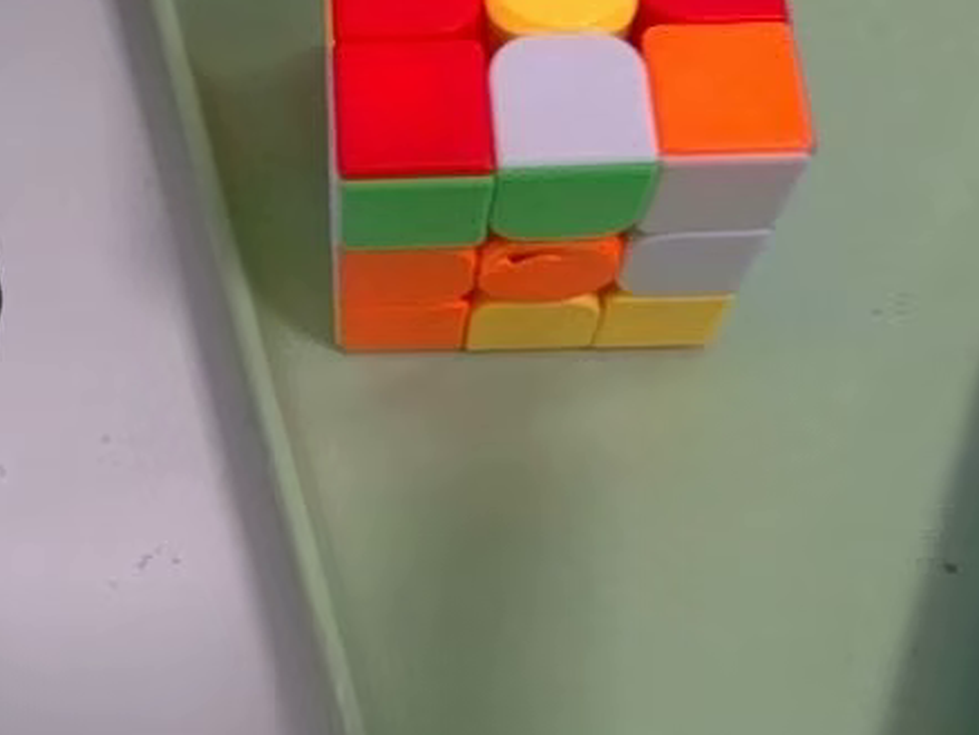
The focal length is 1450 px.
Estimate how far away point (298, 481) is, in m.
0.205
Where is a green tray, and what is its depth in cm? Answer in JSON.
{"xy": [660, 550], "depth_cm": 20.3}
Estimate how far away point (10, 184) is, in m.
0.225
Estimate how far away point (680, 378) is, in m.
0.214
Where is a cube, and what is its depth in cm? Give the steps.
Pixel: (571, 126)
Endpoints: (325, 76), (798, 66)
Apparent size = sqrt((798 - 325)^2 + (76 - 66)^2) = 473 px
Real size: about 5.6 cm
Depth = focal length * real size / apparent size = 1450 * 5.6 / 473 = 17.2 cm
